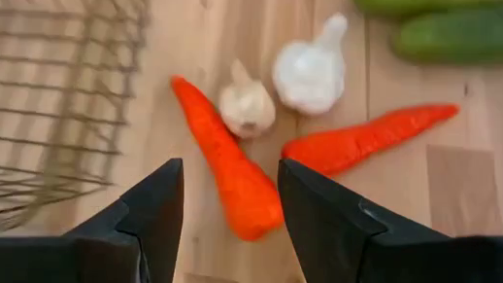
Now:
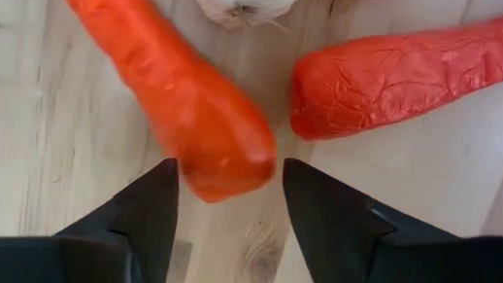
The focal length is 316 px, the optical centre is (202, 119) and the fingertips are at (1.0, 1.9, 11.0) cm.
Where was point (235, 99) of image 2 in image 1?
[260, 173]
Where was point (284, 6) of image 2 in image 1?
[268, 122]
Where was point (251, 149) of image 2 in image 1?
[270, 204]
